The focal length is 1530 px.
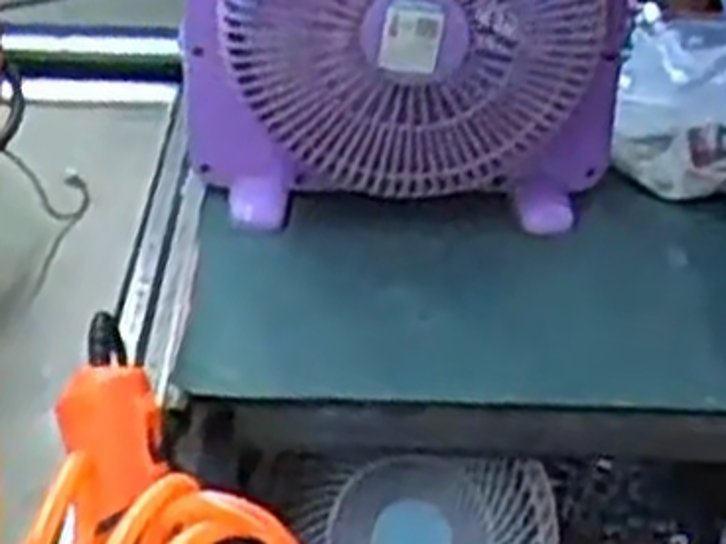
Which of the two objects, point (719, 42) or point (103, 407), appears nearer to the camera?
point (103, 407)

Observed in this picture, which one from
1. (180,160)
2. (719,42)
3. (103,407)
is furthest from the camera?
(719,42)

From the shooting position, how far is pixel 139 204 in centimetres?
113.2

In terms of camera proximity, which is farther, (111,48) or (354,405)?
(111,48)

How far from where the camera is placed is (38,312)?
1046 millimetres

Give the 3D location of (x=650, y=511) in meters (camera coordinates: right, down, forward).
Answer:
(0.254, 0.212, 1.380)

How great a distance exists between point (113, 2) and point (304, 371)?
744mm

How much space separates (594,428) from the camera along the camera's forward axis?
0.916m

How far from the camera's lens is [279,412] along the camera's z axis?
35.64 inches

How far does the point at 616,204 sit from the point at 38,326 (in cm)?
42.7

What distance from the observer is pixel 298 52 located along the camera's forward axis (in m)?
1.001

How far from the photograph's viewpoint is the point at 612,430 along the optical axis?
919 mm

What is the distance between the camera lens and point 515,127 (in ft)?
3.436

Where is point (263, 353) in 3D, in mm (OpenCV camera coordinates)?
(-59, 48, 910)

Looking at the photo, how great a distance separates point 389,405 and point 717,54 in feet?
1.697

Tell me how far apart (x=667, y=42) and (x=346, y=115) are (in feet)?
1.159

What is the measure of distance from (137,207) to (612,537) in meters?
0.550

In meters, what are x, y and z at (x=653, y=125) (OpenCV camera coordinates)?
(0.222, -0.113, 1.170)

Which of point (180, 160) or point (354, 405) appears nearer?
point (354, 405)

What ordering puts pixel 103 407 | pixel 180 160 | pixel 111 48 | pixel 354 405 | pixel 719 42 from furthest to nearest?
pixel 111 48 → pixel 719 42 → pixel 180 160 → pixel 354 405 → pixel 103 407

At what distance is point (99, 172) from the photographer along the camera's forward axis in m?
1.178

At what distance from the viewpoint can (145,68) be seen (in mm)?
1519

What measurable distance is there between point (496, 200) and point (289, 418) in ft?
0.848
